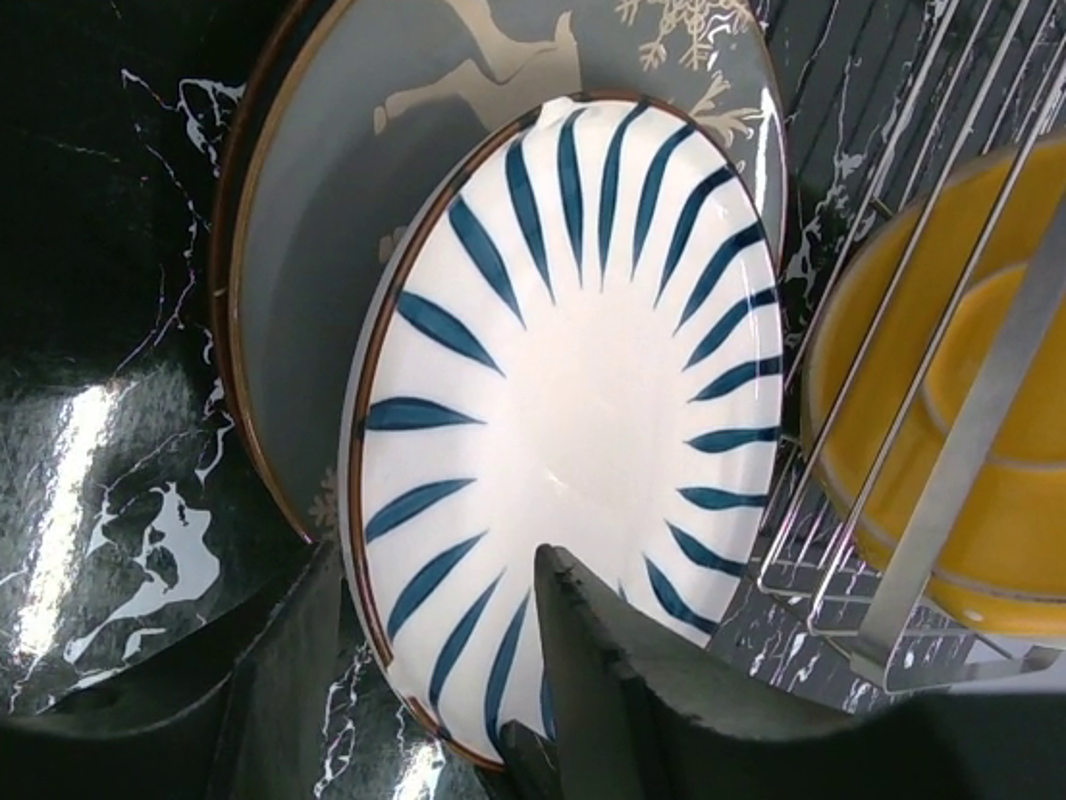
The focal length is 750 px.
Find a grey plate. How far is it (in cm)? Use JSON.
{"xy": [407, 74], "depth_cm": 18.2}
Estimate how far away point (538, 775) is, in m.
0.205
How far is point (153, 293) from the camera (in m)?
0.191
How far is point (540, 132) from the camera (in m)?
0.187
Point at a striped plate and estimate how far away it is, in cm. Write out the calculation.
Pixel: (567, 382)
Edges: (524, 720), (602, 99)
Apparent span = sqrt((602 - 524)**2 + (720 - 99)**2) = 626 px
Real span ~ 17.6 cm
Distance from the camera = focal length * real span / apparent span = 750 * 17.6 / 626 = 21.1 cm
